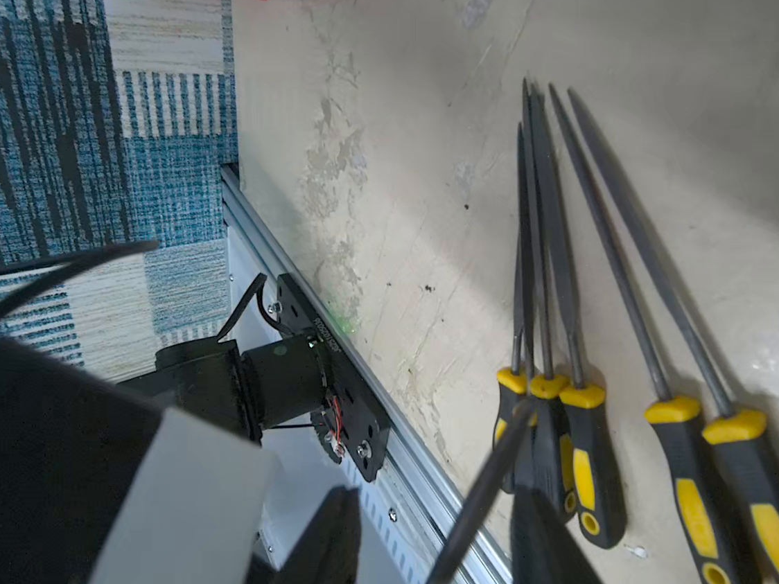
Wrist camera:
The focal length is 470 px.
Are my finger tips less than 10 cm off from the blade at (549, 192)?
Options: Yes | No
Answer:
No
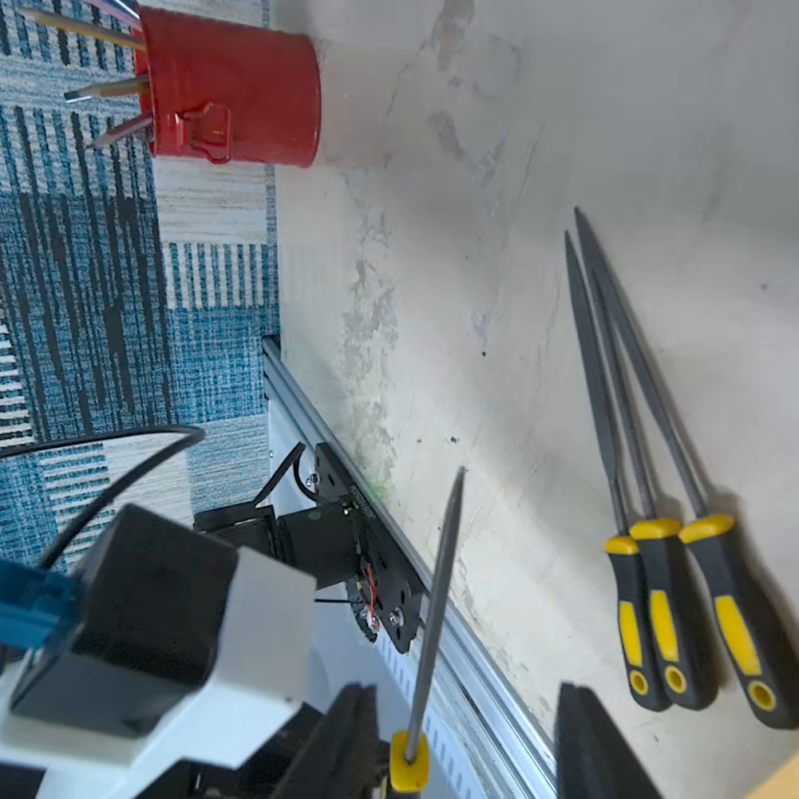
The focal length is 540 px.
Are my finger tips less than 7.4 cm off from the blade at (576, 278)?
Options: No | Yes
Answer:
No
